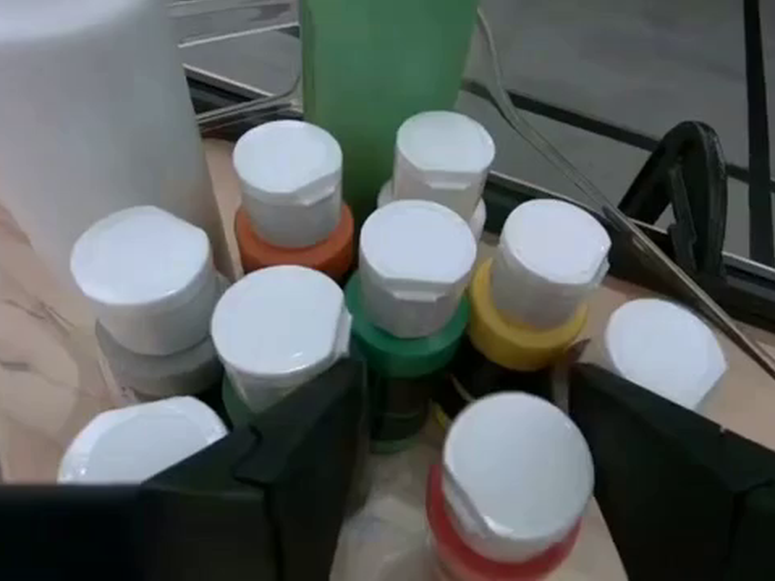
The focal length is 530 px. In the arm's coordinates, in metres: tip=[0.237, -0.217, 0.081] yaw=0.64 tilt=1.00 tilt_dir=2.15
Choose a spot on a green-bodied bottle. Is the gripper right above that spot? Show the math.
Green-bodied bottle: pixel (406, 329)
Going straight down, the gripper lands at: (421, 501)
Offset right in the picture ≈ -0.013 m
Offset up in the picture ≈ 0.018 m
Picture right, in the arm's axes = (cos(yaw), sin(yaw)) = (cos(0.64), sin(0.64)) = (0.802, 0.597)
Picture up, in the arm's axes = (-sin(yaw), cos(yaw)) = (-0.597, 0.802)
Move = offset right · picture right + offset up · picture up = -0.013 · (0.802, 0.597) + 0.018 · (-0.597, 0.802) = (-0.021, 0.007) m
Target = tip + move = (0.237, -0.217) + (-0.021, 0.007) = (0.216, -0.210) m
Distance to move = √((-0.021)² + 0.007²) = 0.022 m
Lined up (within 0.02 m)? 0.022 ≥ 0.02, so no
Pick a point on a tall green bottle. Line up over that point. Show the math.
Tall green bottle: pixel (384, 65)
Going straight down, the gripper lands at: (421, 501)
Offset right in the picture ≈ -0.023 m
Offset up in the picture ≈ 0.078 m
Picture right, in the arm's axes = (cos(yaw), sin(yaw)) = (cos(0.64), sin(0.64)) = (0.802, 0.597)
Picture up, in the arm's axes = (-sin(yaw), cos(yaw)) = (-0.597, 0.802)
Move = offset right · picture right + offset up · picture up = -0.023 · (0.802, 0.597) + 0.078 · (-0.597, 0.802) = (-0.065, 0.049) m
Target = tip + move = (0.237, -0.217) + (-0.065, 0.049) = (0.172, -0.168) m
Distance to move = √((-0.065)² + 0.049²) = 0.081 m
Lined up already (within 0.02 m)? 0.081 ≥ 0.02, so no
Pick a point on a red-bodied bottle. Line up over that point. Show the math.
Red-bodied bottle: pixel (508, 486)
Going straight down, the gripper lands at: (421, 501)
Offset right in the picture ≈ 0.003 m
Offset up in the picture ≈ -0.024 m (as if seen from straight overhead; perspective puts the point's pixel above the landing spot)
Picture right, in the arm's axes = (cos(yaw), sin(yaw)) = (cos(0.64), sin(0.64)) = (0.802, 0.597)
Picture up, in the arm's axes = (-sin(yaw), cos(yaw)) = (-0.597, 0.802)
Move = offset right · picture right + offset up · picture up = 0.003 · (0.802, 0.597) + (-0.024) · (-0.597, 0.802) = (0.017, -0.017) m
Target = tip + move = (0.237, -0.217) + (0.017, -0.017) = (0.254, -0.234) m
Distance to move = √(0.017² + (-0.017)²) = 0.024 m
Lined up already (within 0.02 m)? 0.024 ≥ 0.02, so no
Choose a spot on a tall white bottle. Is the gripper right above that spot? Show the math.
Tall white bottle: pixel (49, 96)
Going straight down, the gripper lands at: (421, 501)
Offset right in the picture ≈ -0.083 m
Offset up in the picture ≈ 0.036 m
Picture right, in the arm's axes = (cos(yaw), sin(yaw)) = (cos(0.64), sin(0.64)) = (0.802, 0.597)
Picture up, in the arm's axes = (-sin(yaw), cos(yaw)) = (-0.597, 0.802)
Move = offset right · picture right + offset up · picture up = -0.083 · (0.802, 0.597) + 0.036 · (-0.597, 0.802) = (-0.088, -0.021) m
Target = tip + move = (0.237, -0.217) + (-0.088, -0.021) = (0.149, -0.238) m
Distance to move = √((-0.088)² + (-0.021)²) = 0.090 m
Lined up (within 0.02 m)? 0.090 ≥ 0.02, so no
